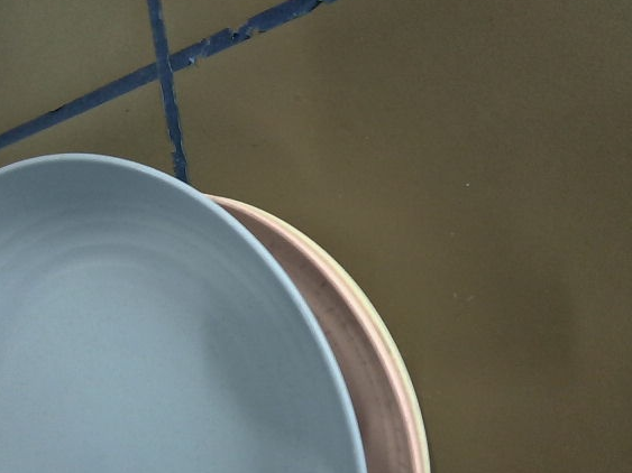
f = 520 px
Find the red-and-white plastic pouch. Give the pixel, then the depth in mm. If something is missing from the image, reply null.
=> null
Quick sanity check: the pink plate at (353, 335) more than 100 millimeters out from the camera? If something is missing from the image, reply null.
=> Yep
Is the blue plate at (128, 348) out past 100 millimeters from the camera? If something is missing from the image, reply null.
=> Yep
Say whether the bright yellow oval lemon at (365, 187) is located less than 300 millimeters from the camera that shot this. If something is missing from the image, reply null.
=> null
Order the spot at pixel (161, 1) and the spot at pixel (458, 250) by distance to the camera: which is closest?
=> spot at pixel (458, 250)
